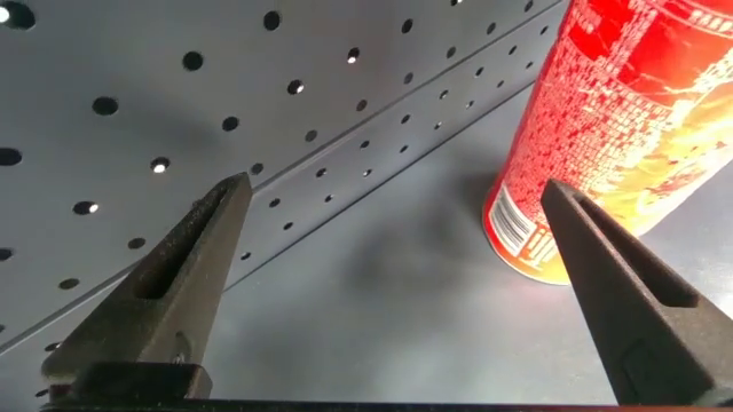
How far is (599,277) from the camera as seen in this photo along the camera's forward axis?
9.6 cm

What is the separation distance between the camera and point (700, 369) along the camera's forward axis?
0.220ft

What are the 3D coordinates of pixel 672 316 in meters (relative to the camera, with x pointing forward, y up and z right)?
(0.076, -0.022, 0.063)

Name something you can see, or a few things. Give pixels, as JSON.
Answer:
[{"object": "back can", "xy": [620, 137]}]

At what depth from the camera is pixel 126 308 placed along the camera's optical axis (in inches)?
2.95

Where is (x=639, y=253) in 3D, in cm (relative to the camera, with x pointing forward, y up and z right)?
(9.2, -1.1, 6.8)

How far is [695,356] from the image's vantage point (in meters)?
0.069

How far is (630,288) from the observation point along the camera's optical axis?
85 mm

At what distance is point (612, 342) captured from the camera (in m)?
0.090

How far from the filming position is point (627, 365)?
0.279 feet

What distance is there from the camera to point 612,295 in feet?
0.298
